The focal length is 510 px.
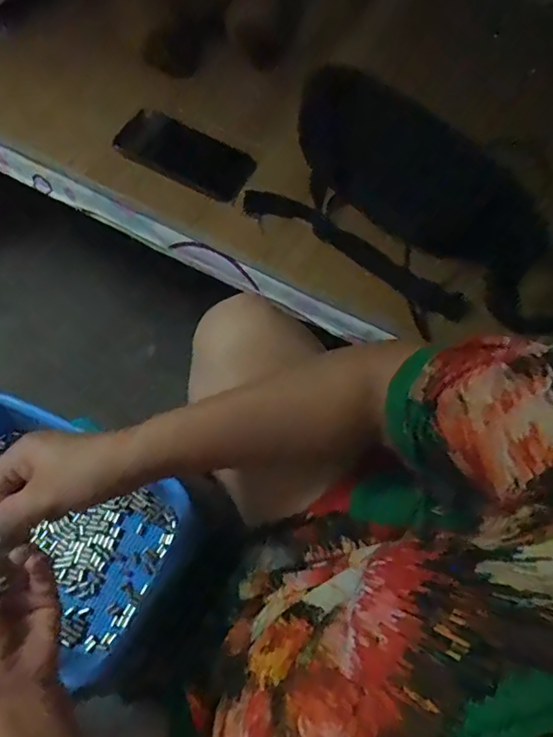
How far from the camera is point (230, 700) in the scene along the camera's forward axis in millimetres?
406

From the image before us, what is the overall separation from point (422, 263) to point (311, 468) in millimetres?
301

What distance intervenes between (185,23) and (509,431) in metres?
0.709

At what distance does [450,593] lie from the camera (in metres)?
0.255

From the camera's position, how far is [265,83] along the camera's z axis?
701 mm

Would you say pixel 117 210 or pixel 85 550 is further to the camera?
pixel 117 210

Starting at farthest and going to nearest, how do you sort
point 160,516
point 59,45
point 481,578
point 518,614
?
point 59,45 → point 160,516 → point 481,578 → point 518,614

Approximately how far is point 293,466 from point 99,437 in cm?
16.6

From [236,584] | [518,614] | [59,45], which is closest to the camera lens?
[518,614]

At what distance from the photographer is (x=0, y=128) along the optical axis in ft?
2.818

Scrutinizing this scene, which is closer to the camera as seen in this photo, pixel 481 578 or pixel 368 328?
pixel 481 578

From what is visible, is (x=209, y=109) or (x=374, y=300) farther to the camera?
(x=209, y=109)

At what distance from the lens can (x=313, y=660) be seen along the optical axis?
34.7 cm

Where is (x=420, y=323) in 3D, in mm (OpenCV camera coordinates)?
(155, -48, 551)

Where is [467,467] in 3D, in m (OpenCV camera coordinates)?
(0.121, 0.063, 0.324)

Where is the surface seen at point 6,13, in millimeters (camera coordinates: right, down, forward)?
(-394, -517, 744)

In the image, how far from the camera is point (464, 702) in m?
0.211

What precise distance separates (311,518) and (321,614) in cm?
8.0

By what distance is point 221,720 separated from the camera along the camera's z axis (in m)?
0.405

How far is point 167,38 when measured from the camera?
28.77 inches

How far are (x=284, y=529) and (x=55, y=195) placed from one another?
1.673 feet

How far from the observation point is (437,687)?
229mm

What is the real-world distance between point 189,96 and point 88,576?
690 mm
